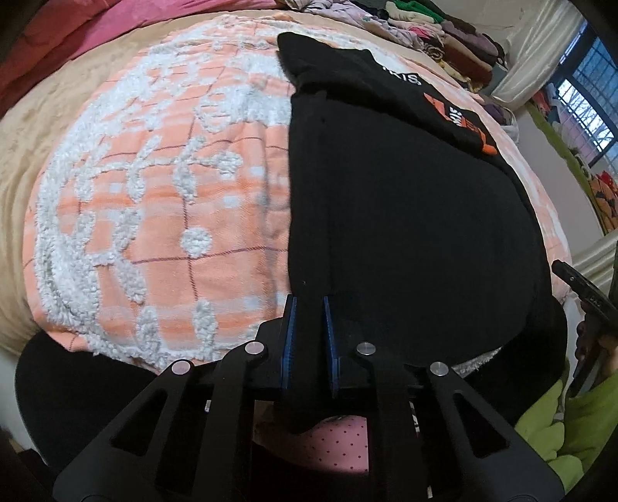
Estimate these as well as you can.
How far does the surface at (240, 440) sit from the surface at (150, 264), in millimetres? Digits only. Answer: 102
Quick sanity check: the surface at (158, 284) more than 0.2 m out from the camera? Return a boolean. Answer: false
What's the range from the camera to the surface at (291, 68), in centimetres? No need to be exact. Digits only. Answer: 21
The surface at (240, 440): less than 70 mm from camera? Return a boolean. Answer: true
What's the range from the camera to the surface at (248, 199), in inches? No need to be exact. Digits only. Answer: 5
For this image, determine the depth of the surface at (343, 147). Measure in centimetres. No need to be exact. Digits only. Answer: 16
